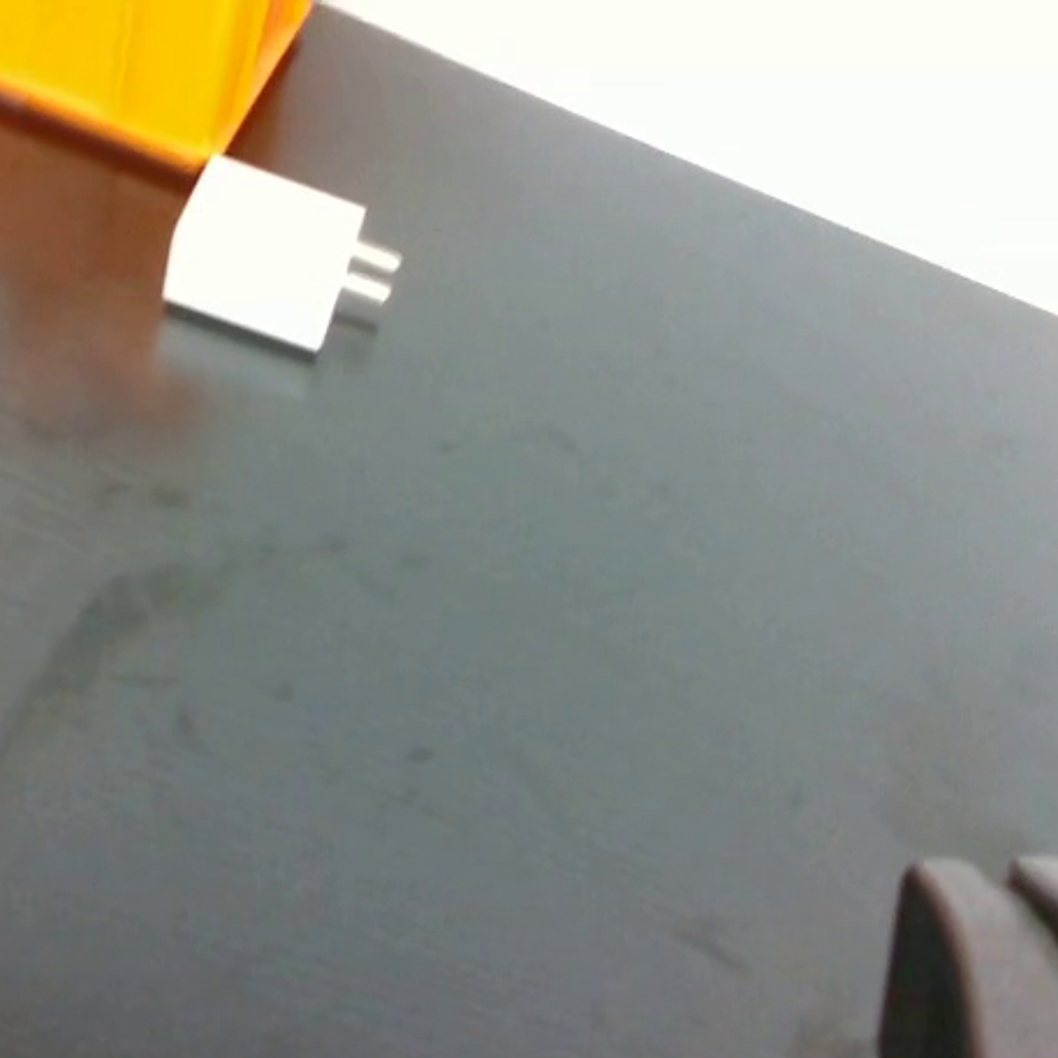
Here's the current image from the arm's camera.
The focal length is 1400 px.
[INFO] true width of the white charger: 0.050 meters
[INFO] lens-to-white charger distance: 0.445 meters
